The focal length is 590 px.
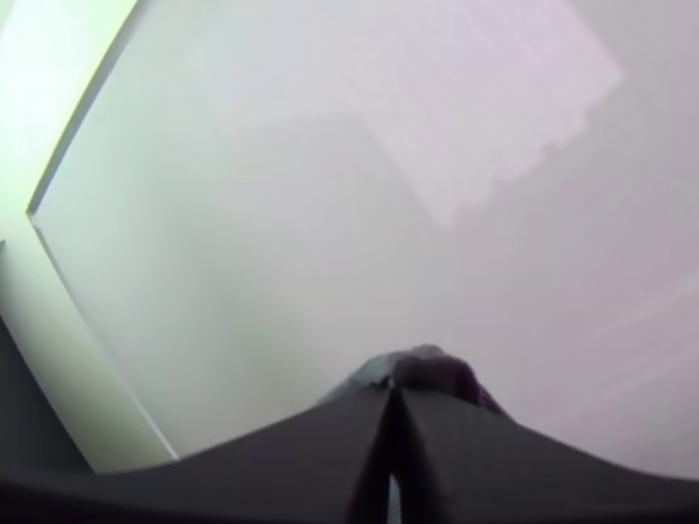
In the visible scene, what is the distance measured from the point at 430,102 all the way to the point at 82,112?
79.5 cm

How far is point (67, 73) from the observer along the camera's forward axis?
3.724 feet

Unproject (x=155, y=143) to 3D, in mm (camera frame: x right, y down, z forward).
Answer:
(-371, -221, 1048)

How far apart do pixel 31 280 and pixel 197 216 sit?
0.775 metres

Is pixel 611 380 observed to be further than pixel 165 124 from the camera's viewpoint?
No

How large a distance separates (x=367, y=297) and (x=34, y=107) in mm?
966

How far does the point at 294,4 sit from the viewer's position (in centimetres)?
81.5

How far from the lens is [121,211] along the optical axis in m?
1.158

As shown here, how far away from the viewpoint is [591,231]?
69.9 centimetres

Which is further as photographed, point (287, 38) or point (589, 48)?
point (287, 38)

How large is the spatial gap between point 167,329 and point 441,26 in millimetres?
829

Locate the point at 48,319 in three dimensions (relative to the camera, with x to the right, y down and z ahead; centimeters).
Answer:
(-85.0, 16.6, 148.3)

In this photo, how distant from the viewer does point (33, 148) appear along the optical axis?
128.7 centimetres

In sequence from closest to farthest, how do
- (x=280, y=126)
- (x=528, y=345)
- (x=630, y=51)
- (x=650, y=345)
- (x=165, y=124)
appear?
(x=630, y=51) → (x=650, y=345) → (x=528, y=345) → (x=280, y=126) → (x=165, y=124)

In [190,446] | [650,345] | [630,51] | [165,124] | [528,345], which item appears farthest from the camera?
[190,446]

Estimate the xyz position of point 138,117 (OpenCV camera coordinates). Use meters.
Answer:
(-0.412, -0.274, 1.053)

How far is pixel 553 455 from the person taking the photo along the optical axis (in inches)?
2.35

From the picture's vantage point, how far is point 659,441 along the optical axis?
72.4 cm

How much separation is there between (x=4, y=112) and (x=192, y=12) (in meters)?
0.780

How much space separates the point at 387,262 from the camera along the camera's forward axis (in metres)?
0.867

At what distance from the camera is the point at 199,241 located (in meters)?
1.059

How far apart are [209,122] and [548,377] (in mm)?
684
